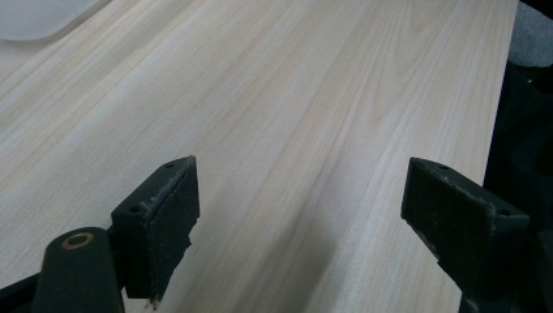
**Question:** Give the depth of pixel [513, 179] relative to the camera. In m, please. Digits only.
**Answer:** 0.23

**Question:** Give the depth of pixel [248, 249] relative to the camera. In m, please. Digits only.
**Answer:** 0.12

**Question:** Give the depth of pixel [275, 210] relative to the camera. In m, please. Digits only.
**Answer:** 0.13

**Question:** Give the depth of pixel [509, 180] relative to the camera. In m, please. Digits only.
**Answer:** 0.23

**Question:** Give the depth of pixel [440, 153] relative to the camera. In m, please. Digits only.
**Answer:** 0.16

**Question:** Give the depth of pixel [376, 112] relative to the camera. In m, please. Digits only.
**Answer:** 0.16

